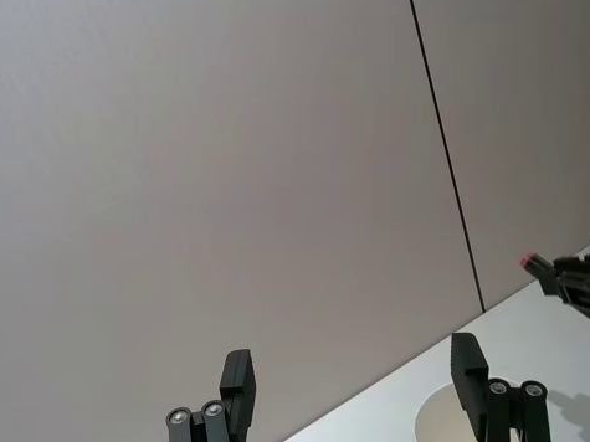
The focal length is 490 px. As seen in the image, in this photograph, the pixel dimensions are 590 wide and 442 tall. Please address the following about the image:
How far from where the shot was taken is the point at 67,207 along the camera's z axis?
0.410 metres

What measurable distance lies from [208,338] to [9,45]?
29.6 cm

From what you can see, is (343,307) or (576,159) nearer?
(343,307)

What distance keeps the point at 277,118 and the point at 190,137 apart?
0.084 metres

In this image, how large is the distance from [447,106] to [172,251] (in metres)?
0.336

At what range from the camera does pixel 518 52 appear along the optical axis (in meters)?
0.560

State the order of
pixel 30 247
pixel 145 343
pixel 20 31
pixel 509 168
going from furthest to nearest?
pixel 509 168
pixel 145 343
pixel 30 247
pixel 20 31

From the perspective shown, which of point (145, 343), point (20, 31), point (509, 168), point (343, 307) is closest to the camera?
point (20, 31)

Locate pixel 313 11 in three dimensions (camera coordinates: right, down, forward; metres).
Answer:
(0.018, -0.200, 0.458)

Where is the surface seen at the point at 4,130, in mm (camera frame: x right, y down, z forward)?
(-219, -69, 382)

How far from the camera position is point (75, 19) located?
1.266ft

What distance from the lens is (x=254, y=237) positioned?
47.9 cm

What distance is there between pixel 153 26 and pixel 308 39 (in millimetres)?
142

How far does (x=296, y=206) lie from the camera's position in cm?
49.0

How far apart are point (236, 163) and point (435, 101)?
0.237m

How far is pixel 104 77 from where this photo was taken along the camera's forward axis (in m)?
0.402

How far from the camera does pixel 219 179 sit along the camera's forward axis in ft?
1.493

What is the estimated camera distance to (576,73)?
60.5 centimetres

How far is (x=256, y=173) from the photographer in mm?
468

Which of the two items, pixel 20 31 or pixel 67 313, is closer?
pixel 20 31

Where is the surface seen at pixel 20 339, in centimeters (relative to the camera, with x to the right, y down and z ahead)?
(-22.1, 9.5, 41.5)

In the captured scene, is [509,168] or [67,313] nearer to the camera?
[67,313]

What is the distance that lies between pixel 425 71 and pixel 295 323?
30.4 cm
